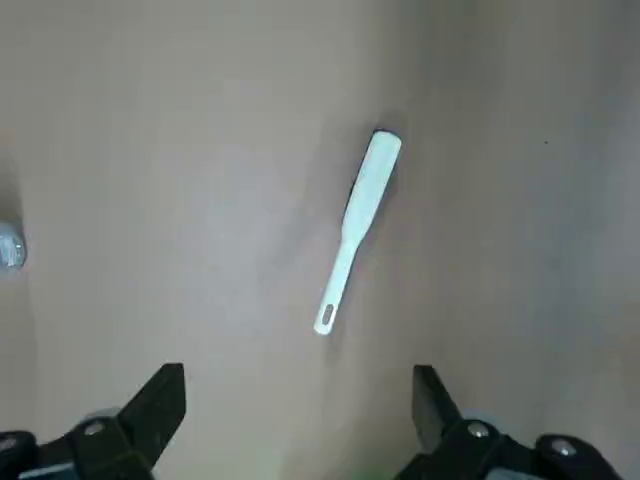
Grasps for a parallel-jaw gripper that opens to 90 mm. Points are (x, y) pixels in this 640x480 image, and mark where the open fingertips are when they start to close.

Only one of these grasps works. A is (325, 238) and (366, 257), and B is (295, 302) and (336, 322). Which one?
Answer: A

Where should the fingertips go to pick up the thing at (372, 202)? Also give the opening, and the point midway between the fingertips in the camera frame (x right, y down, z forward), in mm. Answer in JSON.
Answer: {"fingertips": [[333, 222], [370, 234]], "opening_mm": 55, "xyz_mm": [43, -24, 547]}

